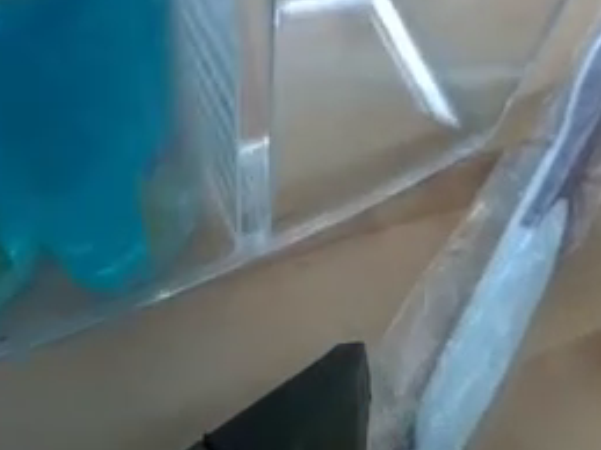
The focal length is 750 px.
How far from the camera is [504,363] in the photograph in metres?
0.134

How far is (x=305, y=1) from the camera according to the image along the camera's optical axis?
169 millimetres

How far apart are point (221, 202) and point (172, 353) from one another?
30 millimetres

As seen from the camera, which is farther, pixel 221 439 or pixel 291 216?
pixel 291 216

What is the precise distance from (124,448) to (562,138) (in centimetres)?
10.6

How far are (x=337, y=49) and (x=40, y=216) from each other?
0.076m

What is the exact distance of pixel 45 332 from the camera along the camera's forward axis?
13.4 centimetres

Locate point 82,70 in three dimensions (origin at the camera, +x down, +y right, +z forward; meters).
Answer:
(-0.017, -0.023, 0.088)

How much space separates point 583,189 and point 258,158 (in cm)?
6.7

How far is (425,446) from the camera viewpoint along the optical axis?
12.5 cm

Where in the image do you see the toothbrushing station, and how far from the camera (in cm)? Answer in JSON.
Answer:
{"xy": [233, 100], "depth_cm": 15.6}

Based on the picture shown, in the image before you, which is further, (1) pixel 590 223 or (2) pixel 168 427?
(1) pixel 590 223

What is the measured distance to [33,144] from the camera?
97 mm

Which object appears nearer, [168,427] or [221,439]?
[221,439]

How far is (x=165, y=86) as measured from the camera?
0.103 metres

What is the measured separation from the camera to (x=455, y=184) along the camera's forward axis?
0.151 metres

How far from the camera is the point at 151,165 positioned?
115 mm

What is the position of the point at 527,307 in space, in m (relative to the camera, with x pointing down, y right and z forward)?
(0.016, 0.043, 0.138)

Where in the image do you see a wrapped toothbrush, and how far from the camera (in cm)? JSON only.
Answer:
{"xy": [530, 242], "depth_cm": 14.4}
